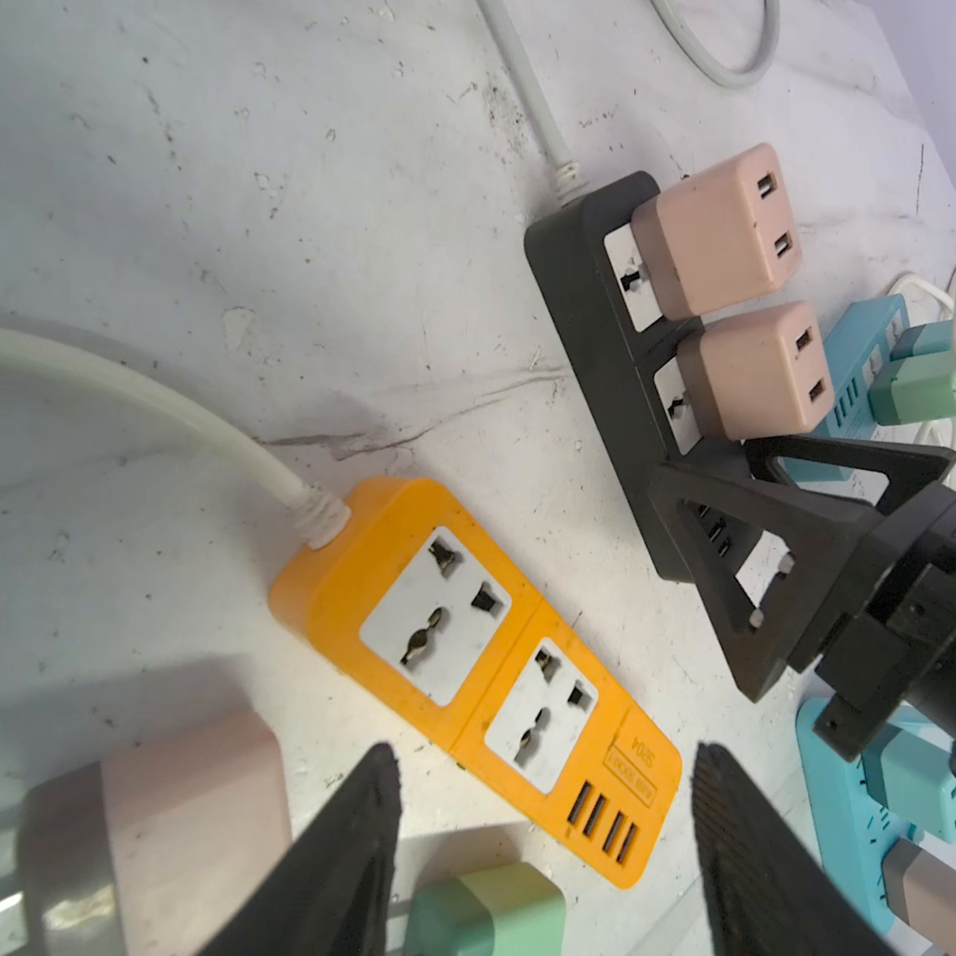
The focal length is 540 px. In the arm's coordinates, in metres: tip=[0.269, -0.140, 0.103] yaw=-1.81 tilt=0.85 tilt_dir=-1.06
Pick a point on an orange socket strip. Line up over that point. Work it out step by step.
Orange socket strip: at (411, 599)
Spot straight below the gripper: (405, 695)
Gap right in the image ≈ 0.001 m
Gap up in the image ≈ 0.022 m
Image right, in the arm's axes = (cos(yaw), sin(yaw)) = (cos(-1.81), sin(-1.81)) = (-0.237, -0.972)
Image up, in the arm's axes = (-sin(yaw), cos(yaw)) = (0.972, -0.237)
Move = gap right · image right + gap up · image up = 0.001 · (-0.237, -0.972) + 0.022 · (0.972, -0.237) = (0.021, -0.006) m
New position = tip + move = (0.269, -0.140) + (0.021, -0.006) = (0.290, -0.146) m
Length of the move = √(0.021² + (-0.006)²) = 0.022 m
Lined up to begin with (within 0.02 m)? 0.022 ≥ 0.02, so no
